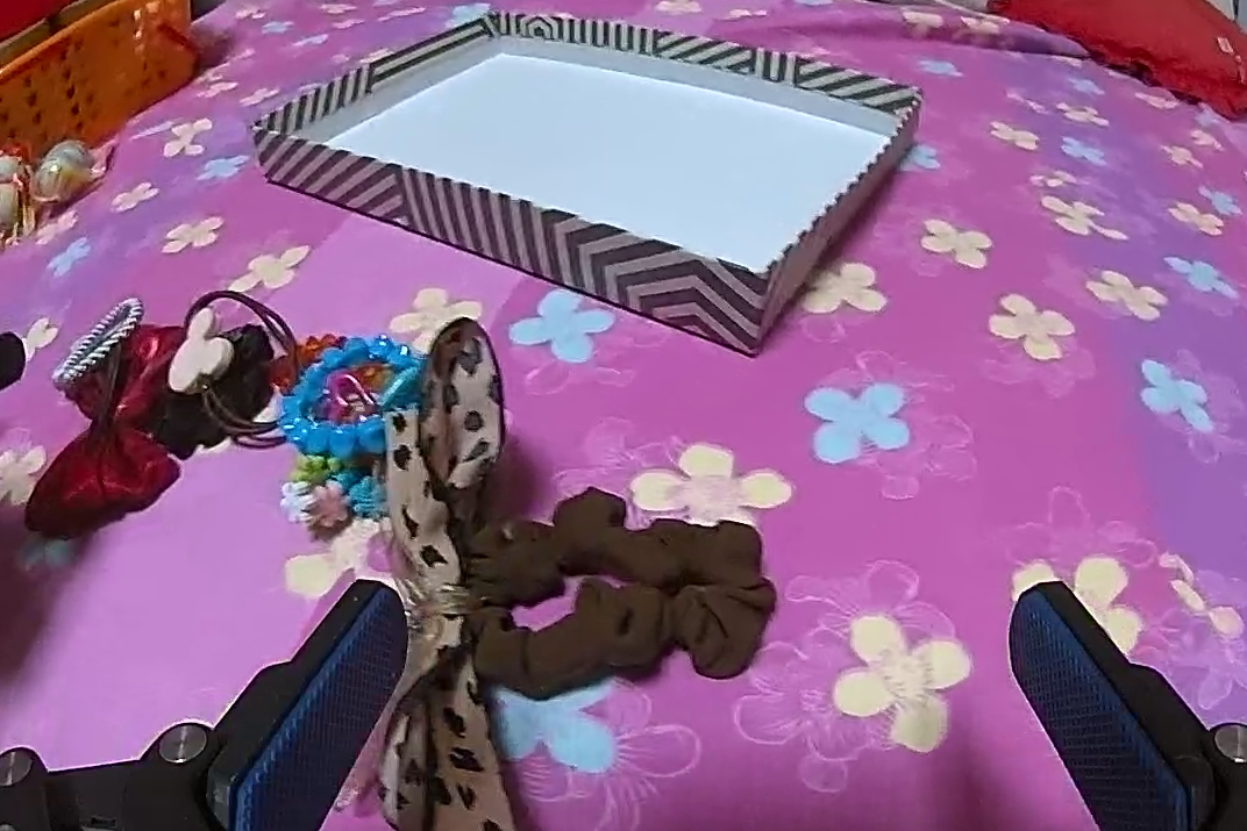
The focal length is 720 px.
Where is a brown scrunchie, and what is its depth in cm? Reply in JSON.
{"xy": [688, 585], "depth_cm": 18.0}
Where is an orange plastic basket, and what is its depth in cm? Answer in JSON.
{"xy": [125, 50], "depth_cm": 44.9}
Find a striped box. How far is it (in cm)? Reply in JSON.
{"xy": [706, 296], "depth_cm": 25.1}
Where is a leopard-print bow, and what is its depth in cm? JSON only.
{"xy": [442, 783], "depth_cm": 12.0}
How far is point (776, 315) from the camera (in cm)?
26.5
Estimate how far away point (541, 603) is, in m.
0.184
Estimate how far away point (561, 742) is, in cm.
15.7
